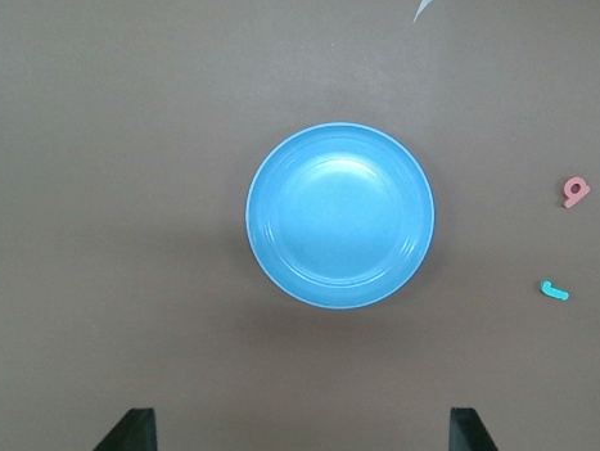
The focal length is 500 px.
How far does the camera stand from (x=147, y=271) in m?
0.567

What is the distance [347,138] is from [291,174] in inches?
2.79

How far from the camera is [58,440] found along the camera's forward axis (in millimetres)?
604

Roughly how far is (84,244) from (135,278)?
67 millimetres

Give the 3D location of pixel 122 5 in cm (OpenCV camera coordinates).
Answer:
(-18.2, -22.7, 52.7)

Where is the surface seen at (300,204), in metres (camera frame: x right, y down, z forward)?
(0.001, -0.022, 0.539)

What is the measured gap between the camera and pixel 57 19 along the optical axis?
53.3 centimetres

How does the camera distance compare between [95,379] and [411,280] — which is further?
[95,379]

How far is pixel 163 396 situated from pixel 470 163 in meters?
0.438

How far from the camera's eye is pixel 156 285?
56.9 centimetres

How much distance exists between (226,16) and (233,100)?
3.38 inches

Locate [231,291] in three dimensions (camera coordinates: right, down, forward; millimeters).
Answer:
(-75, 74, 565)

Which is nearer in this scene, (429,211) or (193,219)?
(429,211)

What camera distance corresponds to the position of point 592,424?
56.1cm

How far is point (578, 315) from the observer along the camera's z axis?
0.544 metres

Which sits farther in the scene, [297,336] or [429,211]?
[297,336]

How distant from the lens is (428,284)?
55.0cm

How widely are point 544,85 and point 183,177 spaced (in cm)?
39.9

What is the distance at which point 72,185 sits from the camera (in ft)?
1.831

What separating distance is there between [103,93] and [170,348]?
0.290 metres

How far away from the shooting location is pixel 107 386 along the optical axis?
0.590 m
